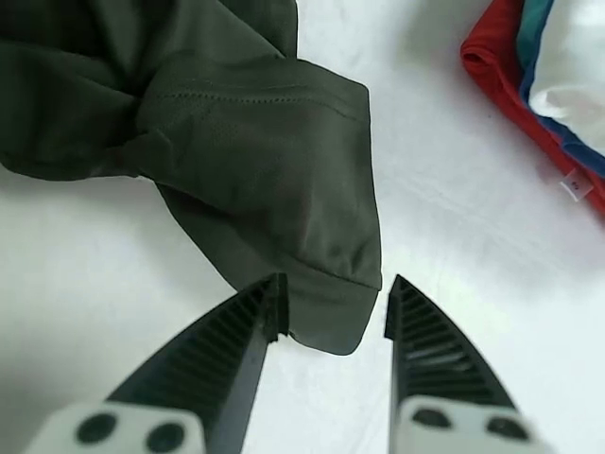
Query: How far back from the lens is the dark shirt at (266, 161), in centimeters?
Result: 18.1 cm.
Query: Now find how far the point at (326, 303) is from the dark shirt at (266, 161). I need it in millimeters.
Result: 70 mm.
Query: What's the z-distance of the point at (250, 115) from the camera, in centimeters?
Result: 18.3 cm.
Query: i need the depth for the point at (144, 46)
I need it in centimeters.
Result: 18.7 cm.
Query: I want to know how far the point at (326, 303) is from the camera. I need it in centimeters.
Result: 19.6 cm.
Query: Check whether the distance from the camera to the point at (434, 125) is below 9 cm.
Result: No.
